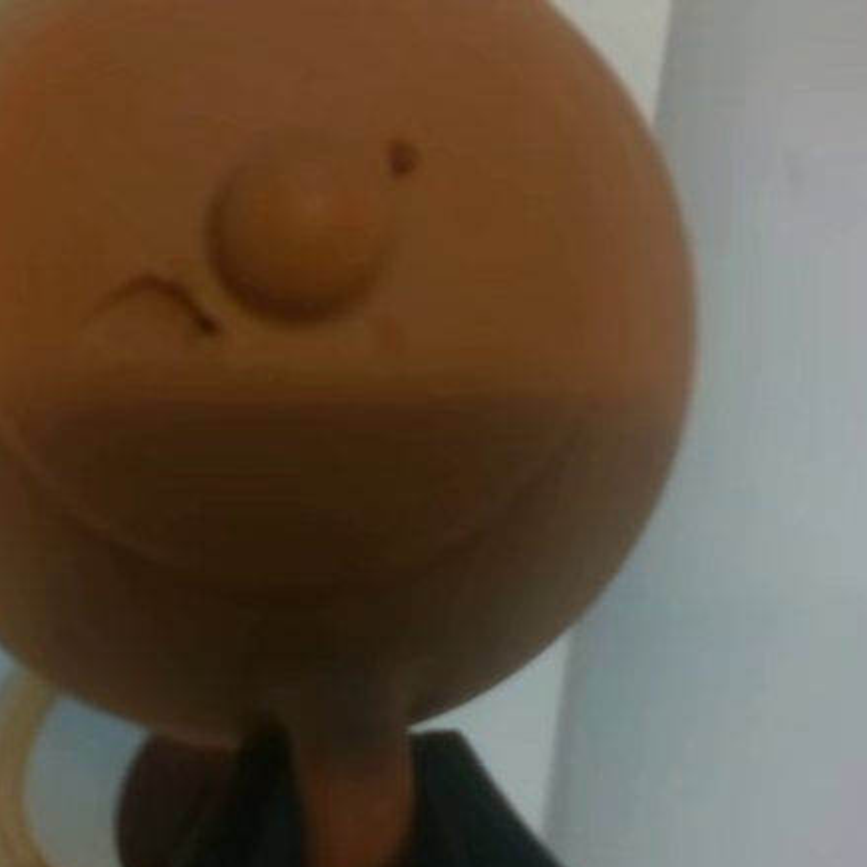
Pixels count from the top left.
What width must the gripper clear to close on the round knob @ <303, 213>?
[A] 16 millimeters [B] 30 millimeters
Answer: [A] 16 millimeters
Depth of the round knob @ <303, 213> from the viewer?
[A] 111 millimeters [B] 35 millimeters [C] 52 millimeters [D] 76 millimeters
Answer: [A] 111 millimeters
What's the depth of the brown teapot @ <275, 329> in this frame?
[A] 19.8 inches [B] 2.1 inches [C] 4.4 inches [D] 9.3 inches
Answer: [C] 4.4 inches
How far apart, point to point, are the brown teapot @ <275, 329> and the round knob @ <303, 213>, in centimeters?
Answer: 1.1 centimeters
